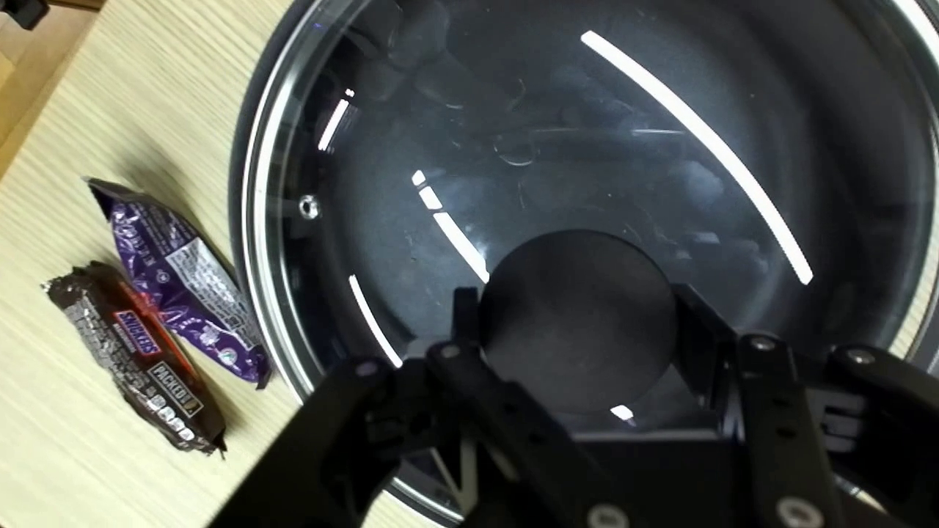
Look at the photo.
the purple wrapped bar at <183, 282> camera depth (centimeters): 28.9
